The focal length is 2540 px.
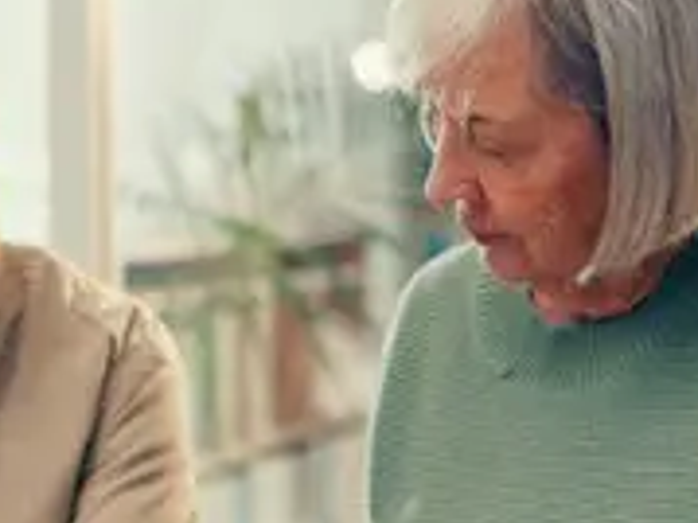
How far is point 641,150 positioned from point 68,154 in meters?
2.16

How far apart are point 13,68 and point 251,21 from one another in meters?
0.37

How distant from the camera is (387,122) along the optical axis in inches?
152

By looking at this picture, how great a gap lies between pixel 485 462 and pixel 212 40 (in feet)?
7.02

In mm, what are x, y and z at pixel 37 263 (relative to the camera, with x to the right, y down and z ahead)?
(-271, 1, 2198)

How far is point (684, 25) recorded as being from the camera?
5.79 feet

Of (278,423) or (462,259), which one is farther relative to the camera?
(278,423)

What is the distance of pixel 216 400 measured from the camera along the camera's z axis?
3.94 m

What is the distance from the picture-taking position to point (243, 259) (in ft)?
13.0

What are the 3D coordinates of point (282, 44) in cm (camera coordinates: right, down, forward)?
(-10, -33, 395)

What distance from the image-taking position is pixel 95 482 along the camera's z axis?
2118 mm

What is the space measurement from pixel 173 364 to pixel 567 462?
482 millimetres

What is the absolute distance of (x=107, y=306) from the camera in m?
2.20

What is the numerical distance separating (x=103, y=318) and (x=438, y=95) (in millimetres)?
471

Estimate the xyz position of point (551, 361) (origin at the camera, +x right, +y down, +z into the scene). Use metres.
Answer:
(0.15, 0.07, 1.91)

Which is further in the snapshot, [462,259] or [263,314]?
[263,314]

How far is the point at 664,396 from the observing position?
1.82 metres

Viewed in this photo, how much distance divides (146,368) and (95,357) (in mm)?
47

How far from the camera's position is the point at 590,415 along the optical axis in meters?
1.85

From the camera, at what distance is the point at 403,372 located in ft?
6.57
